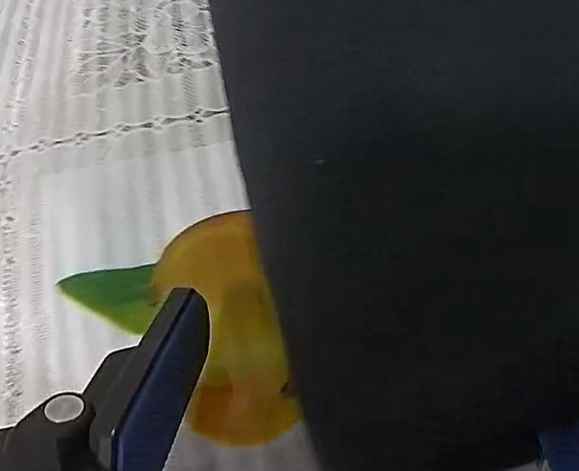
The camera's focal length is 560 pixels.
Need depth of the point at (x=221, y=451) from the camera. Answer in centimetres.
14.3 centimetres
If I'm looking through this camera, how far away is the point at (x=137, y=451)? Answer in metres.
0.080 metres
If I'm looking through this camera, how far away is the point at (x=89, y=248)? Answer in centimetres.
17.6 centimetres
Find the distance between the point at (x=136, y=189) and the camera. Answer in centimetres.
18.6 centimetres
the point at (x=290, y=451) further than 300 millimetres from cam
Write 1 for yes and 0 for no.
0
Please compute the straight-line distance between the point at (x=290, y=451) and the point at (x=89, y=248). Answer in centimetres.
9.1 centimetres
